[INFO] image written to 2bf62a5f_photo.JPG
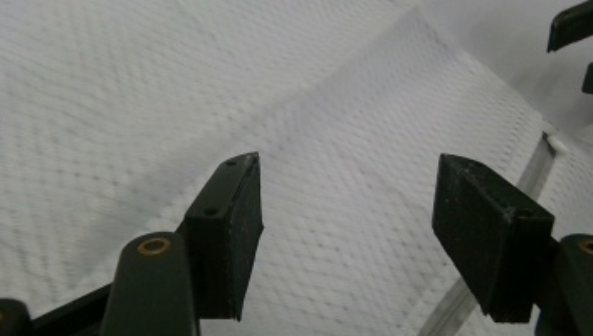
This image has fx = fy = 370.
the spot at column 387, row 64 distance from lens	23 centimeters.
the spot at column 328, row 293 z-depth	15 centimeters.
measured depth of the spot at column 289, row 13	23 centimeters.
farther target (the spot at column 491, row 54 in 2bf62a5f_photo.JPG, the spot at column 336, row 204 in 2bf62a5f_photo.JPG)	The spot at column 491, row 54 in 2bf62a5f_photo.JPG.
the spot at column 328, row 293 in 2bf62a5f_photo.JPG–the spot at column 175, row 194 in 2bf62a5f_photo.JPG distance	8 centimeters.
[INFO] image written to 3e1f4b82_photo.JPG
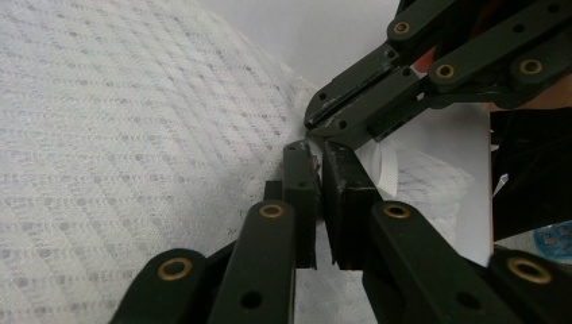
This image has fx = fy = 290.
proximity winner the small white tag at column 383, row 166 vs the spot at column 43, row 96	The spot at column 43, row 96.
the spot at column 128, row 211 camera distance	8 centimeters.
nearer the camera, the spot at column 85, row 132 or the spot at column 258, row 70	The spot at column 85, row 132.
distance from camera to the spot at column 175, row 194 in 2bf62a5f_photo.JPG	15 centimeters.
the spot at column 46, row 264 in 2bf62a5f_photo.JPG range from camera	13 centimeters.
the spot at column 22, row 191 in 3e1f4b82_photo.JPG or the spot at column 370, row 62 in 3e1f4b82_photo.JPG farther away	The spot at column 370, row 62 in 3e1f4b82_photo.JPG.
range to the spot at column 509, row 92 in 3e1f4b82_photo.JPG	9 centimeters.
